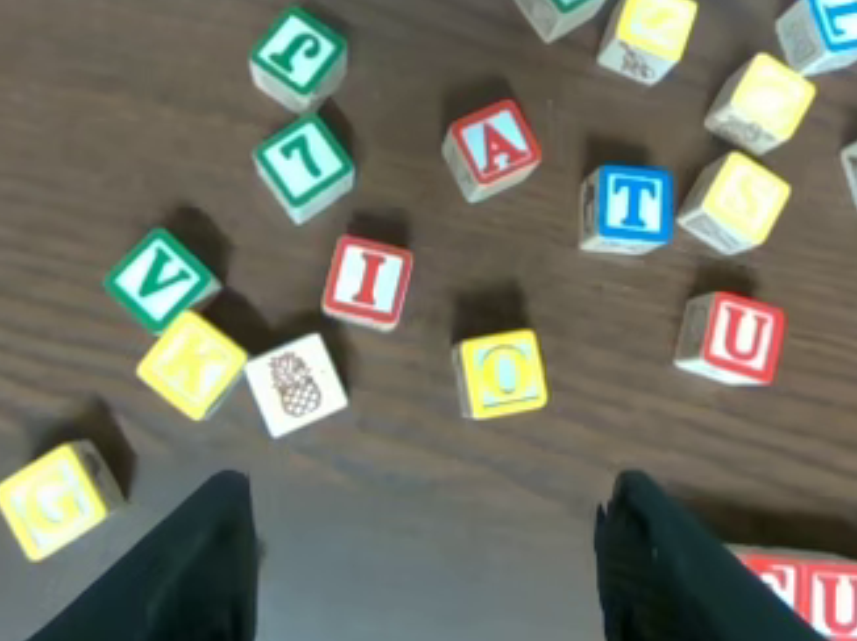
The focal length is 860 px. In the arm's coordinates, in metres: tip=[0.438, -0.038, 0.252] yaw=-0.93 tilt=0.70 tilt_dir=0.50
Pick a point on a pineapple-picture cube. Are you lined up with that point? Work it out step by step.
Pineapple-picture cube: at (295, 384)
Going straight down, the gripper lands at: (340, 452)
Offset right in the image: about -0.019 m
Offset up in the image: about 0.025 m
Image right, in the arm's axes = (cos(yaw), sin(yaw)) = (cos(-0.93), sin(-0.93)) = (0.598, -0.802)
Image up, in the arm's axes = (-sin(yaw), cos(yaw)) = (0.802, 0.598)
Move = offset right * image right + offset up * image up = -0.019 * (0.598, -0.802) + 0.025 * (0.802, 0.598) = (0.009, 0.030) m
Goal = tip + move = (0.438, -0.038) + (0.009, 0.030) = (0.447, -0.008) m
Distance to move = sqrt(0.009^2 + 0.030^2) = 0.031 m
Lined up (within 0.02 m)? 0.031 >= 0.02, so no
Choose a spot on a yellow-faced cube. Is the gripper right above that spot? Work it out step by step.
Yellow-faced cube: at (190, 366)
Going straight down, the gripper lands at: (340, 452)
Offset right in the image: about -0.057 m
Offset up in the image: about 0.032 m
Image right, in the arm's axes = (cos(yaw), sin(yaw)) = (cos(-0.93), sin(-0.93)) = (0.598, -0.802)
Image up, in the arm's axes = (-sin(yaw), cos(yaw)) = (0.802, 0.598)
Move = offset right * image right + offset up * image up = -0.057 * (0.598, -0.802) + 0.032 * (0.802, 0.598) = (-0.008, 0.065) m
Goal = tip + move = (0.438, -0.038) + (-0.008, 0.065) = (0.430, 0.027) m
Distance to move = sqrt((-0.008)^2 + 0.065^2) = 0.065 m
Lined up (within 0.02 m)? 0.065 >= 0.02, so no
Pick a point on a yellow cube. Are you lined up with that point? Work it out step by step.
Yellow cube: at (500, 363)
Going straight down, the gripper lands at: (340, 452)
Offset right in the image: about 0.059 m
Offset up in the image: about 0.034 m
Image right, in the arm's axes = (cos(yaw), sin(yaw)) = (cos(-0.93), sin(-0.93)) = (0.598, -0.802)
Image up, in the arm's axes = (-sin(yaw), cos(yaw)) = (0.802, 0.598)
Move = offset right * image right + offset up * image up = 0.059 * (0.598, -0.802) + 0.034 * (0.802, 0.598) = (0.063, -0.027) m
Goal = tip + move = (0.438, -0.038) + (0.063, -0.027) = (0.501, -0.065) m
Distance to move = sqrt(0.063^2 + (-0.027)^2) = 0.069 m
Lined up (within 0.02 m)? 0.069 >= 0.02, so no
